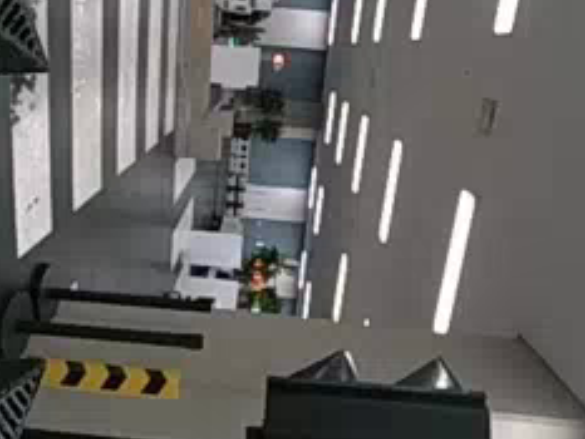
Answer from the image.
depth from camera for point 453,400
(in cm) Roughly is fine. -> 179cm
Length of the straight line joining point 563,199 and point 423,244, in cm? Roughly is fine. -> 228cm
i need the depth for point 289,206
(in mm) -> 13519mm
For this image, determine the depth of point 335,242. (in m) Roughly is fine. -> 10.37m
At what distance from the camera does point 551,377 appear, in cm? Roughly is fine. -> 290cm
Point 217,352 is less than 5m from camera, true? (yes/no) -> yes
